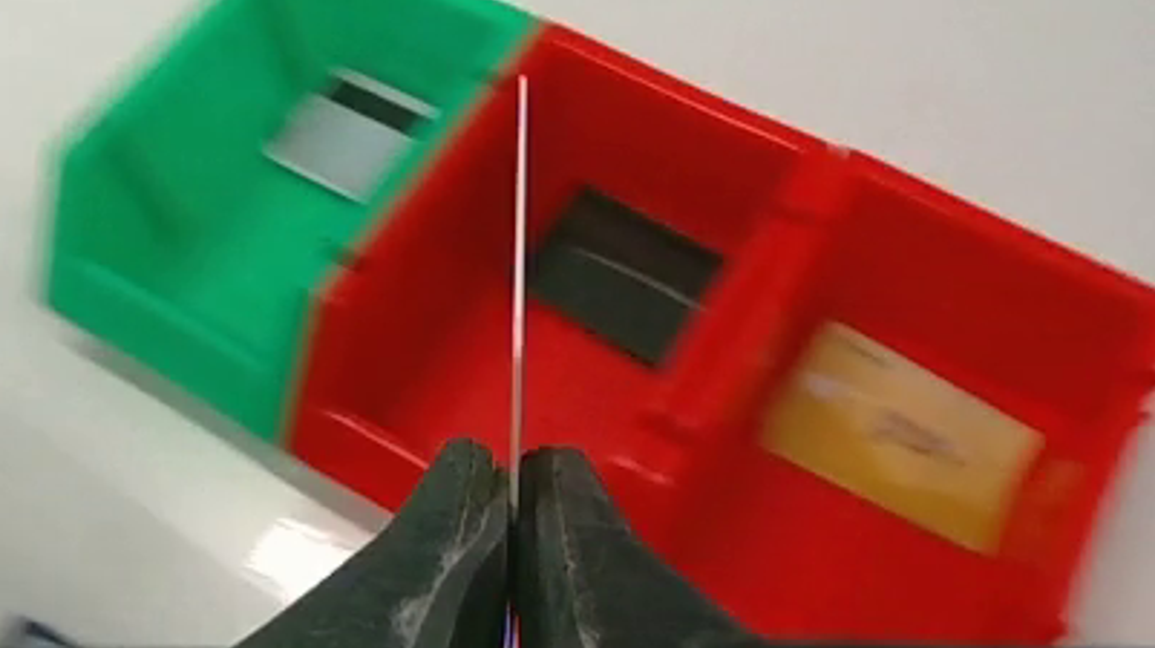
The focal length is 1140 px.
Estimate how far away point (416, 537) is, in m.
0.105
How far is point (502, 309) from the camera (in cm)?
44.0
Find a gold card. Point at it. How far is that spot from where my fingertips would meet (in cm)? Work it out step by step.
Where the fingertips would meet: at (512, 467), depth ≈ 14.9 cm
Gold card: at (862, 413), depth ≈ 41.2 cm
Forward = object depth - fingertip depth = 41.2 - 14.9 = 26.3 cm
Right of the fingertips ≈ 12.3 cm
Down from the fingertips ≈ 1.3 cm
Total distance = √(forward² + right² + down²) = √(26.3² + 12.3² + 1.3²) = 29.1 cm
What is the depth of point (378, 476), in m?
0.375
